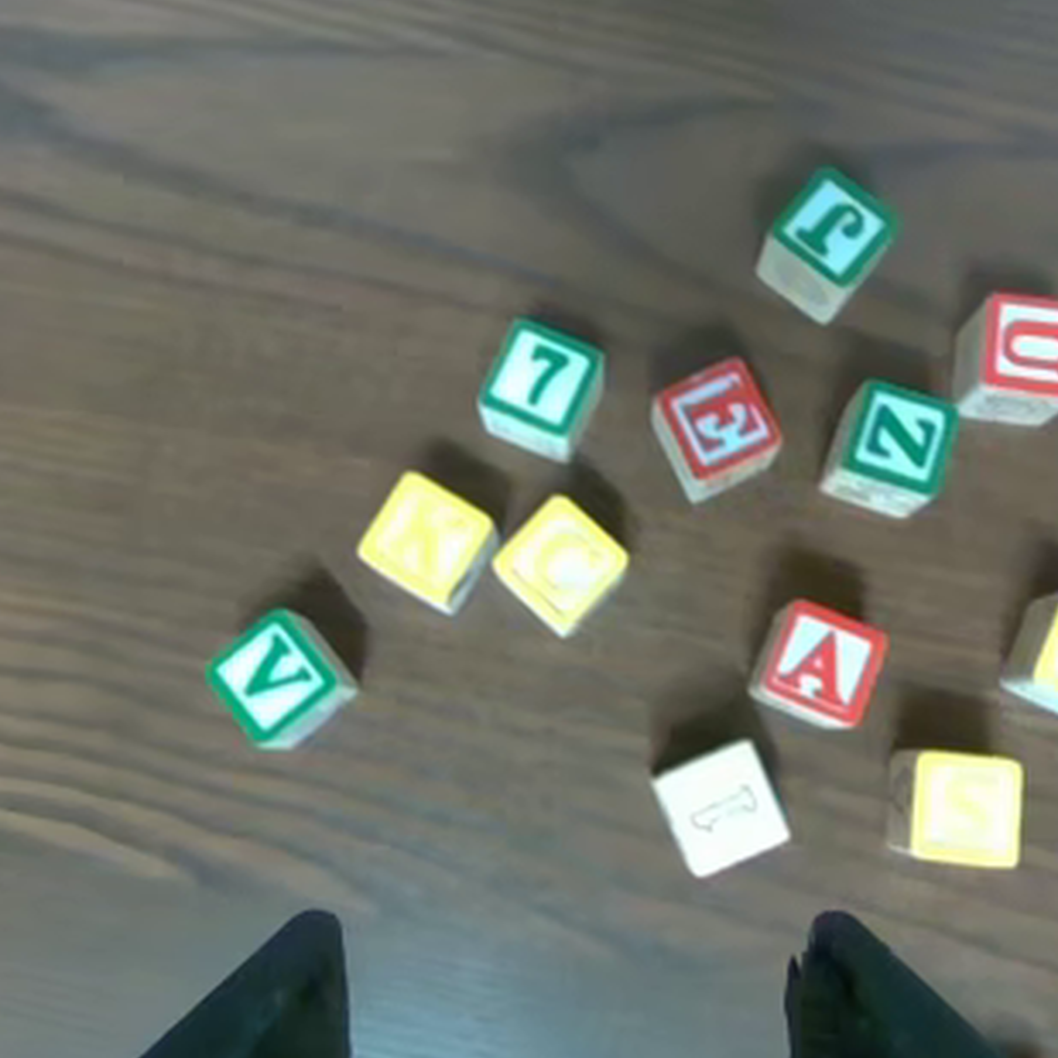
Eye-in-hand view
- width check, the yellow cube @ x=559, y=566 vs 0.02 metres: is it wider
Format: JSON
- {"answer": true}
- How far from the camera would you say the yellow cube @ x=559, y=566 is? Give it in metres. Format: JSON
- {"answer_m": 0.327}
